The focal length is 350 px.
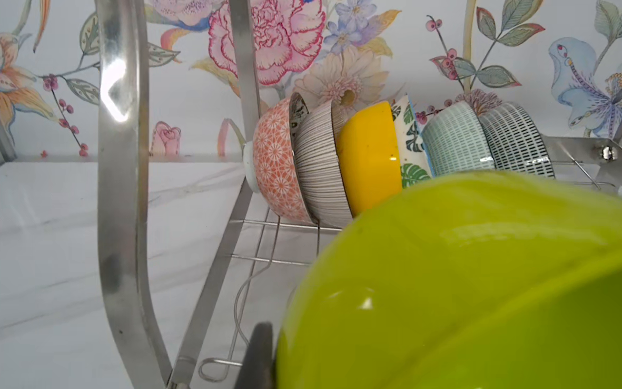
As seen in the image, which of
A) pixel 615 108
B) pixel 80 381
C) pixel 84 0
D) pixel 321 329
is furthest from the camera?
pixel 615 108

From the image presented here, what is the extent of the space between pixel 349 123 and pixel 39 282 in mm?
322

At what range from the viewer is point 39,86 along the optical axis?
1.579ft

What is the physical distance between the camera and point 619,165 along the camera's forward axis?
0.374m

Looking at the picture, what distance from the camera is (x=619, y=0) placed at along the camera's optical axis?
0.422 m

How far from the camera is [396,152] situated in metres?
0.278

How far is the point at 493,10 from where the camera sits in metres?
0.428

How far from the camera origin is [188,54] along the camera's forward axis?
45.5cm

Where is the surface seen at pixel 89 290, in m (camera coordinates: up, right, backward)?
(-0.081, -0.205, -0.324)

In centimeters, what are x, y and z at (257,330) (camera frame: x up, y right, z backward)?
(-3.2, -1.4, -9.5)

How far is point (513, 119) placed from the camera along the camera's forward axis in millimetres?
280

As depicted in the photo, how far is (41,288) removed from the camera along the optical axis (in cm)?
32.5

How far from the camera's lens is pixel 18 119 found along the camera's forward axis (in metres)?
0.510

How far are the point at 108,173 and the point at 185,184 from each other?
31.0cm

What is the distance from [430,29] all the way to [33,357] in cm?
50.9

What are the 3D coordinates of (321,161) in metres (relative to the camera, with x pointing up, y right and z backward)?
(0.026, 0.007, -0.281)

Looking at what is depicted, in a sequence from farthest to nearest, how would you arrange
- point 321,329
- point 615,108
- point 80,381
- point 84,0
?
point 615,108 → point 84,0 → point 80,381 → point 321,329

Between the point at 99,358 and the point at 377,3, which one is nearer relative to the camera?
the point at 99,358

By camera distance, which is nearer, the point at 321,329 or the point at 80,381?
the point at 321,329

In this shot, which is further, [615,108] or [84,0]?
[615,108]

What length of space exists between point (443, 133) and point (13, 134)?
63.1 centimetres

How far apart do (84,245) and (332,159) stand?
0.281 meters

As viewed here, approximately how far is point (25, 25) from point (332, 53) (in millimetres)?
423
